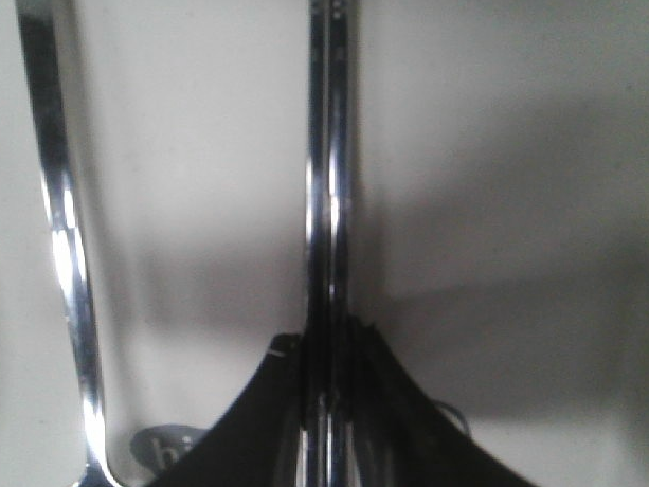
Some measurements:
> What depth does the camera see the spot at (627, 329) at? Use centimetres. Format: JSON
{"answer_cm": 12.0}
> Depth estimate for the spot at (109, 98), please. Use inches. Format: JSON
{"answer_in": 4.4}
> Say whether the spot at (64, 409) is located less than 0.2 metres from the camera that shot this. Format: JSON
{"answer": true}
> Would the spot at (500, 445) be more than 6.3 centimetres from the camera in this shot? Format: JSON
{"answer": true}
